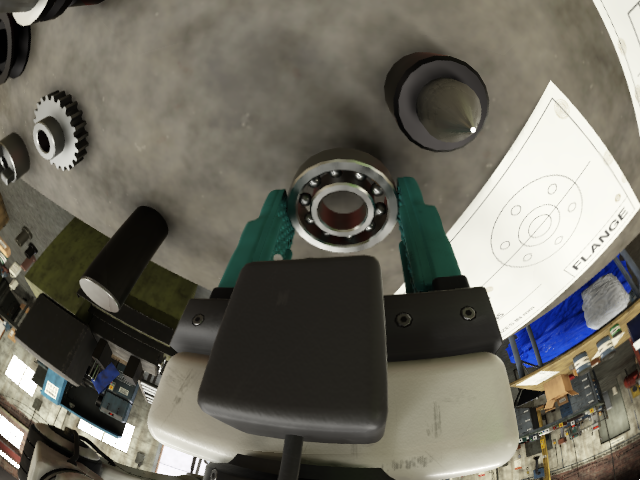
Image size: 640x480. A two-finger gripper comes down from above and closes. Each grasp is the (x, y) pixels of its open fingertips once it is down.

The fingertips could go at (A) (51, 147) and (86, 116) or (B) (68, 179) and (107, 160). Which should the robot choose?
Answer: A

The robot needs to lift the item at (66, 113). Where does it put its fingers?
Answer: [[47, 86], [79, 171]]

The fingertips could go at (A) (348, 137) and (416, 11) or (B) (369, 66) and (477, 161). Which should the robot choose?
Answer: B

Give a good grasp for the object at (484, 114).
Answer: [[414, 148], [476, 65]]

